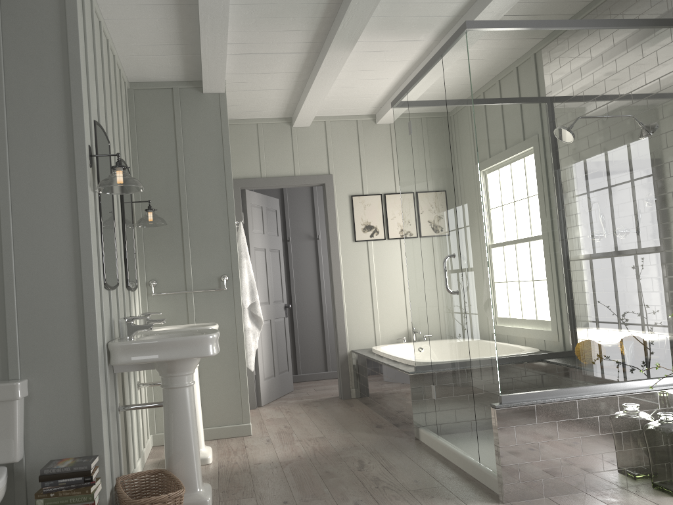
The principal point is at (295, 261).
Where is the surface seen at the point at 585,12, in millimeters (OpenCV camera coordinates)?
(1895, -1627, 3790)

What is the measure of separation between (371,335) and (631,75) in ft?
10.9

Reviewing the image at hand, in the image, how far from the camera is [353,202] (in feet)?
18.8

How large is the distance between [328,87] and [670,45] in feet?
7.70

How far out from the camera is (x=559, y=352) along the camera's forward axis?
288 centimetres

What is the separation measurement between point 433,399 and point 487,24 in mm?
2225

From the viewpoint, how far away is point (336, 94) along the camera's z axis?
5138 mm

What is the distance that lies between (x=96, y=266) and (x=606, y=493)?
2.68 m

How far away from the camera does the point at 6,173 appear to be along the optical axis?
8.67ft

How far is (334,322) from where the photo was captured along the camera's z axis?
5.69 m

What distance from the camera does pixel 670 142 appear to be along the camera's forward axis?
3040mm

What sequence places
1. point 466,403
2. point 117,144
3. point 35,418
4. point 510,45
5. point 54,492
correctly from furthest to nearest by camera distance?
point 117,144 > point 466,403 > point 510,45 > point 35,418 > point 54,492

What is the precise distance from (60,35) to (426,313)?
2593mm

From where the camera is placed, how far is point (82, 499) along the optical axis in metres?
2.43

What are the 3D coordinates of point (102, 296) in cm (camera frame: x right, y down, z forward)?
(-94, 17, 283)

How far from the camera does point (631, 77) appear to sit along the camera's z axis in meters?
3.03

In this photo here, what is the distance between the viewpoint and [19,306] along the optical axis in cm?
263

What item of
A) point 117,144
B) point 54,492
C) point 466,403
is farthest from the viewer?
point 117,144

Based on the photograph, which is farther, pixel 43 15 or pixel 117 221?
pixel 117 221

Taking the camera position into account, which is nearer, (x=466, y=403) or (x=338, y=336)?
(x=466, y=403)

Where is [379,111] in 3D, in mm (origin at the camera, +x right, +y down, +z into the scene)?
(823, -1472, 5697)

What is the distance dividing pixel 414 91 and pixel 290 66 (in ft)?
3.82

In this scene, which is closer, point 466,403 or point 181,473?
point 181,473
